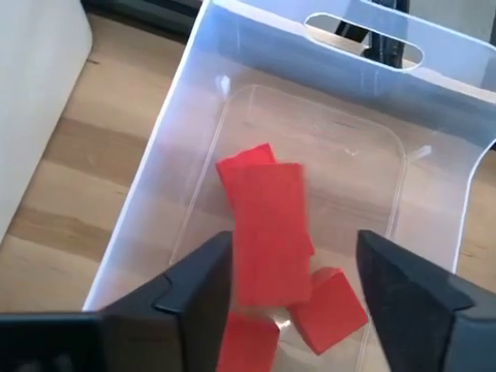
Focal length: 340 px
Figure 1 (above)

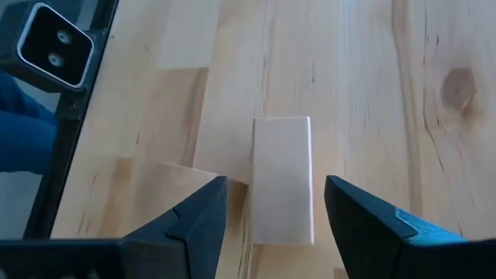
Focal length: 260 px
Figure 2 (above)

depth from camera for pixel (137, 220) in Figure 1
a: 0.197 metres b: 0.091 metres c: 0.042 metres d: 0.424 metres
a
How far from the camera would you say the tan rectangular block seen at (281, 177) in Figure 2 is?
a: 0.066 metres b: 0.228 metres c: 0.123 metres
c
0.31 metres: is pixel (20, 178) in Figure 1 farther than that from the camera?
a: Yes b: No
b
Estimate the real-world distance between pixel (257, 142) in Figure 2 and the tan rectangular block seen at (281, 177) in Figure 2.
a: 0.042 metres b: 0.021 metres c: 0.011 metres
b
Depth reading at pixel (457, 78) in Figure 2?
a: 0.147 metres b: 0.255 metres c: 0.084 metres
a
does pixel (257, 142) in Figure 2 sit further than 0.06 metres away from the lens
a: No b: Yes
b
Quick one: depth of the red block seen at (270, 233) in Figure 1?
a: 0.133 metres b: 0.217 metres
a
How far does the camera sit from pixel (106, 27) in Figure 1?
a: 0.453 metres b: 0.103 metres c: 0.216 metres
c
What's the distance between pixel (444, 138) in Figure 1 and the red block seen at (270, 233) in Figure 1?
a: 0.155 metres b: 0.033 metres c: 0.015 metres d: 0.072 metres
a
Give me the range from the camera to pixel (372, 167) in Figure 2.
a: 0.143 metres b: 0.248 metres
a
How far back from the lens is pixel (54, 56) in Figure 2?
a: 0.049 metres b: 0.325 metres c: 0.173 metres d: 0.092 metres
c
